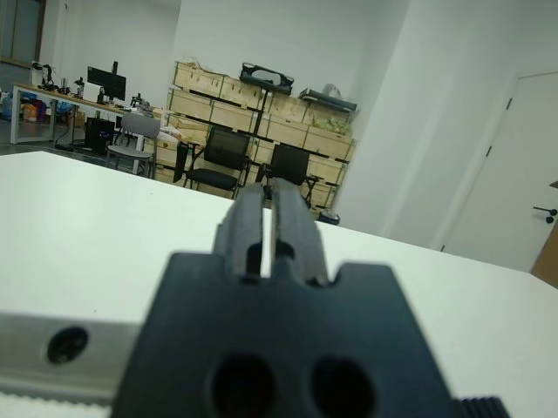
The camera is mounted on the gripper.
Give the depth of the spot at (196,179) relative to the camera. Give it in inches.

87.8 in.

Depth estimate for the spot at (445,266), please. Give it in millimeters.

591 mm.

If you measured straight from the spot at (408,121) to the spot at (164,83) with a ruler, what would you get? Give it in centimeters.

291.6 cm.

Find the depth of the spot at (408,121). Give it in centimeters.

232.1 cm.

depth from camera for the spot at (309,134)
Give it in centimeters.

265.0 cm.

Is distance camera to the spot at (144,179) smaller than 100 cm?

Yes.

